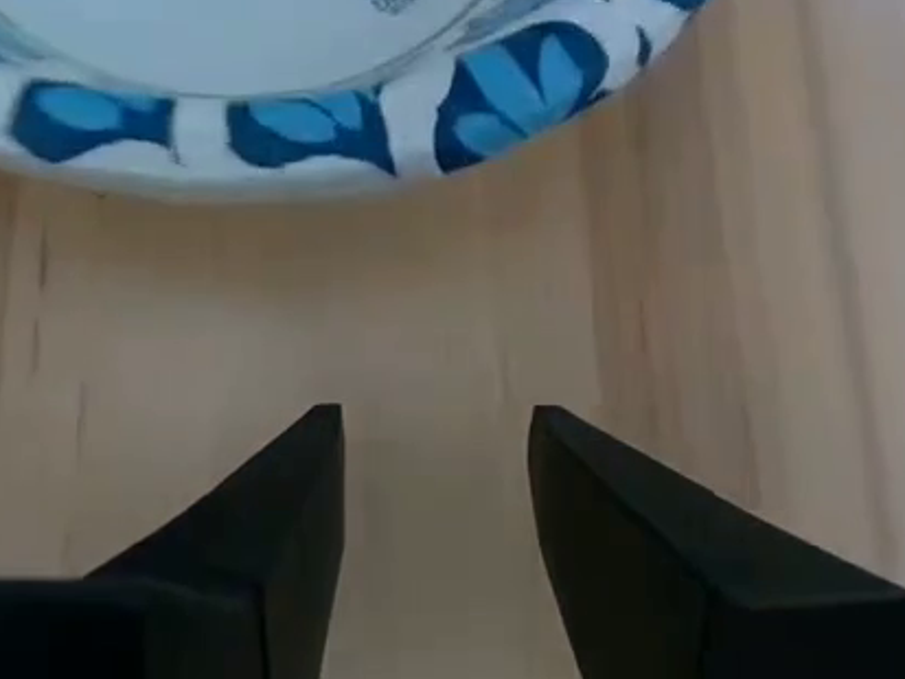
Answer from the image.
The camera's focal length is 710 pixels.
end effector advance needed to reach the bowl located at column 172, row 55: 0.044 metres
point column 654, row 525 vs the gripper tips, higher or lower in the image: Lower
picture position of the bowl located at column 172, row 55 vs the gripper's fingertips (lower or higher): Higher
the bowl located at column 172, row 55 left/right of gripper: Left
